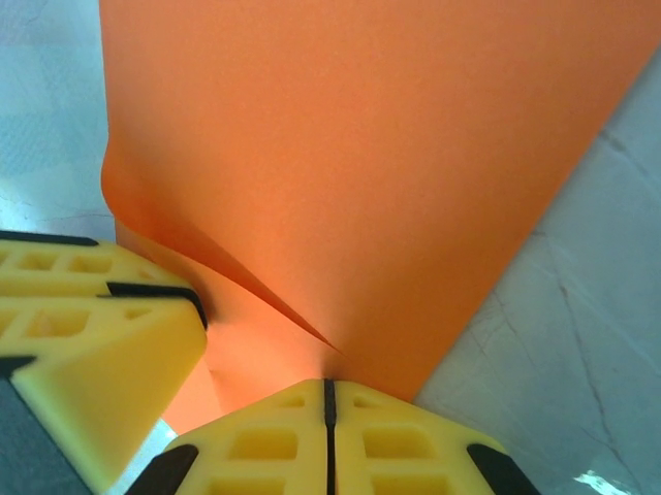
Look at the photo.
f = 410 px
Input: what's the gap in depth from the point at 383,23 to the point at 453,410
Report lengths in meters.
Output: 0.021 meters
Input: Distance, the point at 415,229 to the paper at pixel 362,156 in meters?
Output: 0.014 meters
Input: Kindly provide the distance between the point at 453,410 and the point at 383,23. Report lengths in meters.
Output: 0.066 meters
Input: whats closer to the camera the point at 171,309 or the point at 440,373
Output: the point at 440,373
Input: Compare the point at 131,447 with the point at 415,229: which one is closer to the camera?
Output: the point at 415,229
